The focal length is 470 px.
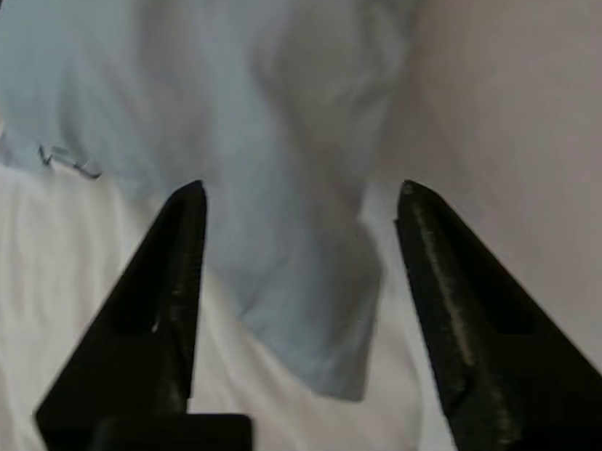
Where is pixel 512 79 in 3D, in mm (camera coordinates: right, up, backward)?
(94, 66, -215)

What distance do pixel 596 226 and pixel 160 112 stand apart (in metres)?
0.176

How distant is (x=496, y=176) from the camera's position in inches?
8.56

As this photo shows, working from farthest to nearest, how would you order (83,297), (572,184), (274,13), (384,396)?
(83,297)
(384,396)
(572,184)
(274,13)

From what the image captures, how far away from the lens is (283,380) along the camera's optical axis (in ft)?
0.957

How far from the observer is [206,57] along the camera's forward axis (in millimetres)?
148

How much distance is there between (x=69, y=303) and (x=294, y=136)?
27.0 cm

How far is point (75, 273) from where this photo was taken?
0.343m

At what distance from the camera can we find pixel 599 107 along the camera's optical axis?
19.9 centimetres

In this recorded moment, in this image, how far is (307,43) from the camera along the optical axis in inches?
5.61

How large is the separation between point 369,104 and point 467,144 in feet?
0.294

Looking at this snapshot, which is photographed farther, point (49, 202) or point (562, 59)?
point (49, 202)

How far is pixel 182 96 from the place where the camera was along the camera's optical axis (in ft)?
0.507

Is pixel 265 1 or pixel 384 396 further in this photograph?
pixel 384 396

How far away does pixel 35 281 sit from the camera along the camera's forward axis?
35.0 cm

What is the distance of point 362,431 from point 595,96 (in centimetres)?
21.3

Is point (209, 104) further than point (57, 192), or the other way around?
point (57, 192)

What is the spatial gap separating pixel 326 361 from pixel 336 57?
10.0cm

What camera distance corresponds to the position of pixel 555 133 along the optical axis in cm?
20.5

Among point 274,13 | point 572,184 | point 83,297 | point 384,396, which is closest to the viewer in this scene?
point 274,13

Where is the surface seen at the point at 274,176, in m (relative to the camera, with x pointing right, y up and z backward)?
(-0.009, 0.016, -0.149)

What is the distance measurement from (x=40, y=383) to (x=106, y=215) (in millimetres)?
131

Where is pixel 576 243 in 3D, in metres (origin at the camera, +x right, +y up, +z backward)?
(0.113, -0.007, -0.199)
